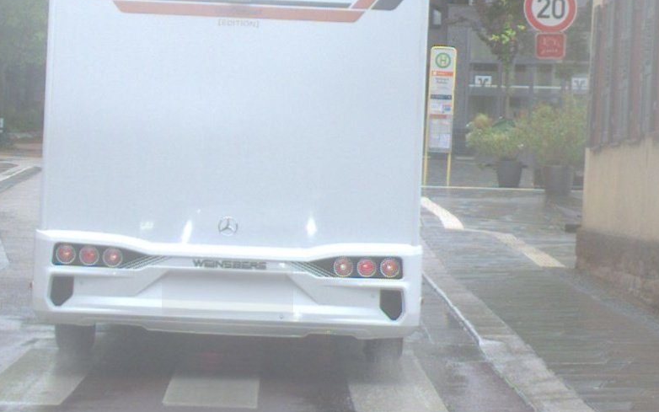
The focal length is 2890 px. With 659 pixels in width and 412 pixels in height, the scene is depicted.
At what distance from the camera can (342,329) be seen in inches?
641

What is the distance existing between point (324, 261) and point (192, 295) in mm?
768

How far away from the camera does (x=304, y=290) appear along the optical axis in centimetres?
1632

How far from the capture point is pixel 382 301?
16318mm

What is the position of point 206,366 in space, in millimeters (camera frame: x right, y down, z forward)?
(-690, 899, 16298)

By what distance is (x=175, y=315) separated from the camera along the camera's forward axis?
1628cm

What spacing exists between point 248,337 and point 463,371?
1.23 m

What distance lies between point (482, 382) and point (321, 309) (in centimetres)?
101

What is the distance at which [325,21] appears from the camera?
1633 cm

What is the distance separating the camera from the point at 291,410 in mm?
16158

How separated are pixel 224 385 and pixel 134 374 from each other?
979mm

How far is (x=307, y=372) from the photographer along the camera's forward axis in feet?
56.3

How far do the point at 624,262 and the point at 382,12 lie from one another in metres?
13.2

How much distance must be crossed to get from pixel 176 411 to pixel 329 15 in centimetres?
257

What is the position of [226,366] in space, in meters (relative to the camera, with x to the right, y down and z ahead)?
(-0.58, 0.90, 16.32)

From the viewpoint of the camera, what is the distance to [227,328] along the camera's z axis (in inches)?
641

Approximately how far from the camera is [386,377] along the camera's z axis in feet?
56.5

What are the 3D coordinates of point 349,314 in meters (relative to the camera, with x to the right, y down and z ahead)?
(0.11, 0.61, 16.31)
